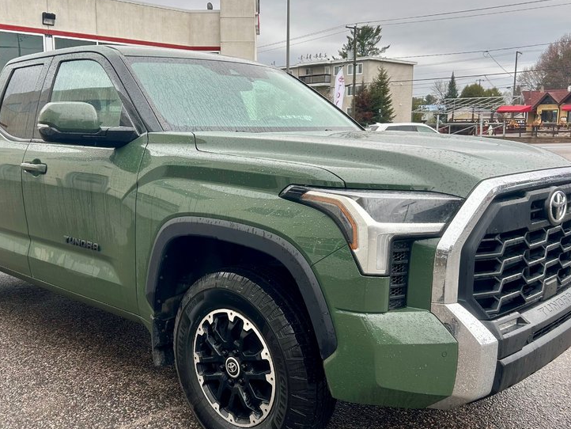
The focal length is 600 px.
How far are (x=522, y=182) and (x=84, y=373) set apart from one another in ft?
8.73

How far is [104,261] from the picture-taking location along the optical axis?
319cm

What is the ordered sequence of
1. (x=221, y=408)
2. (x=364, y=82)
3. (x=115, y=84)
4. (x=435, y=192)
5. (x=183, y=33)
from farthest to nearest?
(x=364, y=82) → (x=183, y=33) → (x=115, y=84) → (x=221, y=408) → (x=435, y=192)

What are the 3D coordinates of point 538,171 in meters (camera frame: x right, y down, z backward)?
(1.05, -0.18, -2.57)

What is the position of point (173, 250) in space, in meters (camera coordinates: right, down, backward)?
(-0.53, 0.17, -2.83)

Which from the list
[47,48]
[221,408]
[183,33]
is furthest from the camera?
[183,33]

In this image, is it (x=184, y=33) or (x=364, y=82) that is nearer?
(x=184, y=33)

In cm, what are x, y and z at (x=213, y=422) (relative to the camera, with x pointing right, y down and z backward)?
(-33, 94, -271)

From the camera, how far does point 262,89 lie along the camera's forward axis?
382 cm

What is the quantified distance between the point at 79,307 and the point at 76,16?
59.0ft

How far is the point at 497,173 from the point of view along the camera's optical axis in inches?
93.0

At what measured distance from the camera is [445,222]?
2.19 meters

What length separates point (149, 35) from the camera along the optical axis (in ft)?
72.4

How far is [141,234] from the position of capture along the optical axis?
2898mm

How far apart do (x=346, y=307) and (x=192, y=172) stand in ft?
3.17

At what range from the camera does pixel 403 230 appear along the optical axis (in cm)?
215

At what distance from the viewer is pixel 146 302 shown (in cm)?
294

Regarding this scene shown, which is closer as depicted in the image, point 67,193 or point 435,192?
point 435,192

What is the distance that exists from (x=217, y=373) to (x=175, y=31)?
2187 cm

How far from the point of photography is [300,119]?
148 inches

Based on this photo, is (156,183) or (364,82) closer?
(156,183)

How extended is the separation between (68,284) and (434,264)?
87.8 inches

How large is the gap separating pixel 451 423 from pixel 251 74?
2383mm
